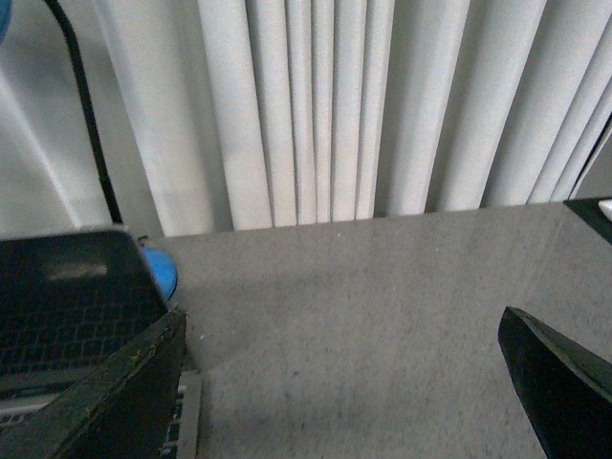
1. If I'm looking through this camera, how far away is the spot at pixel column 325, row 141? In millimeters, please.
I'd say 488 mm.
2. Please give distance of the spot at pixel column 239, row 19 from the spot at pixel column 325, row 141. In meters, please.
Straight line: 0.172 m.
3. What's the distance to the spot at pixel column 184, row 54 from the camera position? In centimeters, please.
It's 42.6 cm away.
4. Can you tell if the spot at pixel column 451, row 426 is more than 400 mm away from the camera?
No
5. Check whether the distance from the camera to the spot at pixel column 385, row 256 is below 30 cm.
No
